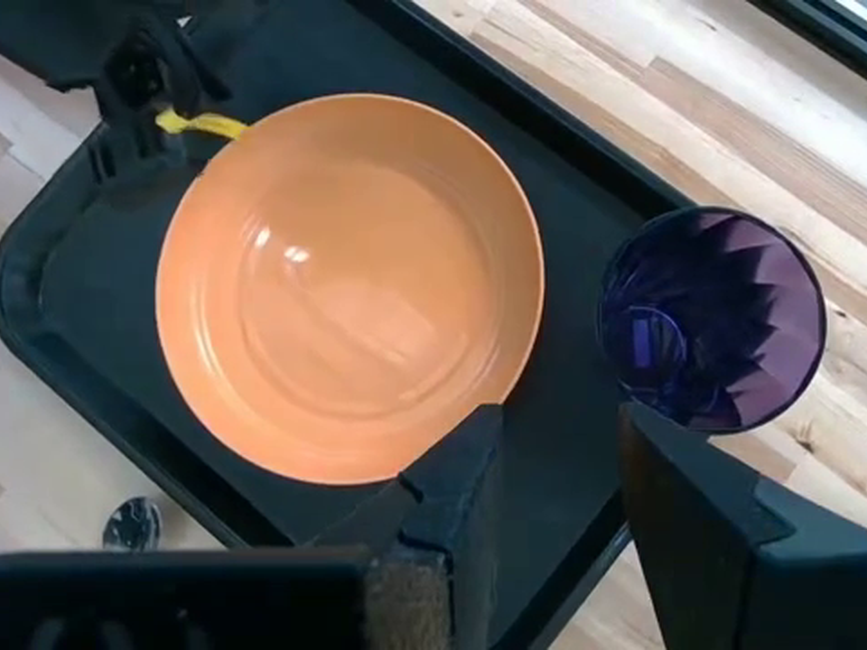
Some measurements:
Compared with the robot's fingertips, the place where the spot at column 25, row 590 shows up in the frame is lower.
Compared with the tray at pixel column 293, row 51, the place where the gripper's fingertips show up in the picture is lower.
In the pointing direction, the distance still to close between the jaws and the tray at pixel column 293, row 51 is 37 centimeters.
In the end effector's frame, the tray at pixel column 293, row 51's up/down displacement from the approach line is 9 centimeters up.
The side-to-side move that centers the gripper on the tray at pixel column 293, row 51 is 17 centimeters to the left.
